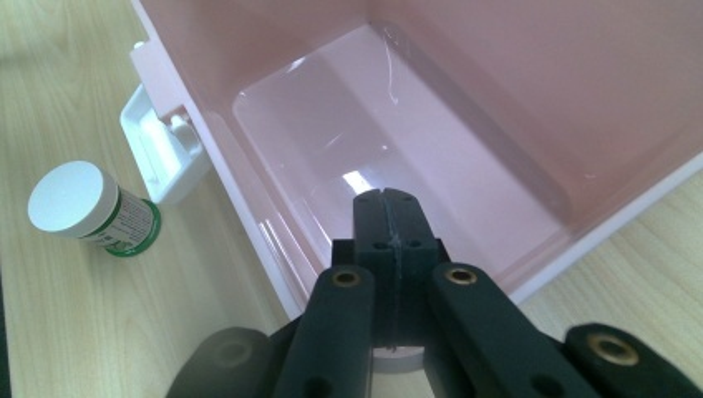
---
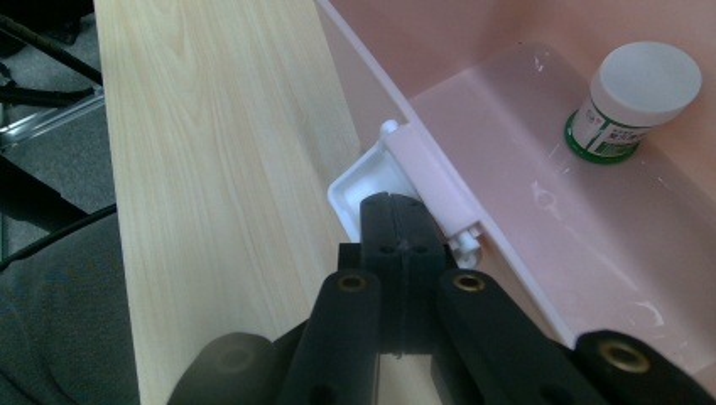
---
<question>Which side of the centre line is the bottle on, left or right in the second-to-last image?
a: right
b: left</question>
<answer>b</answer>
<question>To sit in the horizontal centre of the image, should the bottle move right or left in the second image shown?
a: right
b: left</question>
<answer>b</answer>
